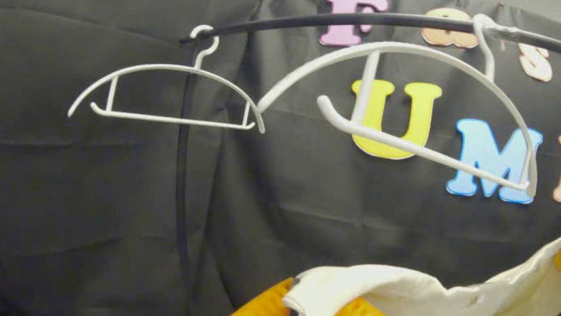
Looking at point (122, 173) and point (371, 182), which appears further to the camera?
point (371, 182)

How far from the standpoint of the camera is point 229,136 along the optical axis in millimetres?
1039

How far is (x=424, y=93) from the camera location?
793 mm

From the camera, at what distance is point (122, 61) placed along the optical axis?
61.8 centimetres

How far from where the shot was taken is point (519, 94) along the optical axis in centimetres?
63.9

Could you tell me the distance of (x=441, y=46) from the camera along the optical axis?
0.783m

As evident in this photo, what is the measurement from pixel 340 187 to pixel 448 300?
72.5 centimetres

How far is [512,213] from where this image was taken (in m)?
0.628

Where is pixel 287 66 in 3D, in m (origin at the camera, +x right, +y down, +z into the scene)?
(0.025, -0.427, 1.004)

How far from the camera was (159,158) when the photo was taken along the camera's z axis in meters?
0.827

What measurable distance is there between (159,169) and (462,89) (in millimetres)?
1140

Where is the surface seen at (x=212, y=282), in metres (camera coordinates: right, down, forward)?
(-0.324, 0.650, 1.039)

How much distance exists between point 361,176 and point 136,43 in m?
0.898

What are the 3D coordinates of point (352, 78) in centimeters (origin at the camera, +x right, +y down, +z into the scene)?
(26.5, -33.6, 89.6)

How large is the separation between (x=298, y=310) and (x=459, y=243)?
90.2cm

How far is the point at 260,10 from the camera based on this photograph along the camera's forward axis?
109.9cm

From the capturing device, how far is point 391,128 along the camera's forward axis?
845mm

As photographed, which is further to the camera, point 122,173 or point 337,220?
point 337,220

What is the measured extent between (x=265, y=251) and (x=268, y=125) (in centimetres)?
56.1

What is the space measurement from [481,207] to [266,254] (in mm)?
831
